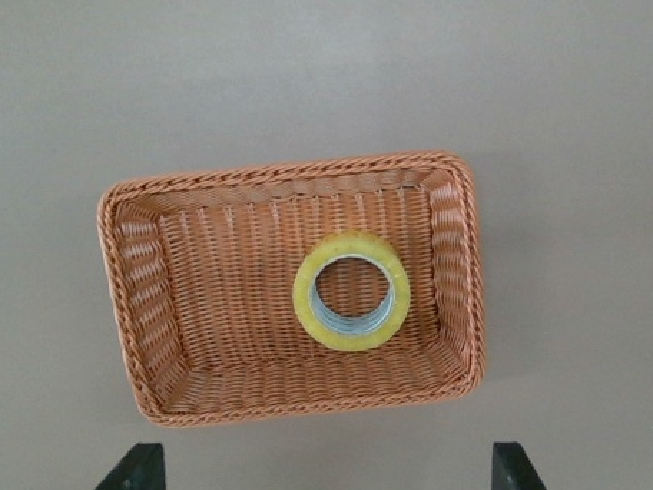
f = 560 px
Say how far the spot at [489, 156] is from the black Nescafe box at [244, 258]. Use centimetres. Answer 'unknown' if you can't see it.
unknown
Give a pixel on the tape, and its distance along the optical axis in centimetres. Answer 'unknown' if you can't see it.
[351, 290], 57.9 centimeters
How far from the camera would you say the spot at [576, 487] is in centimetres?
It's 62.3 centimeters away.
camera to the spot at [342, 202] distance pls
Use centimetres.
Approximately 55.9 centimeters.
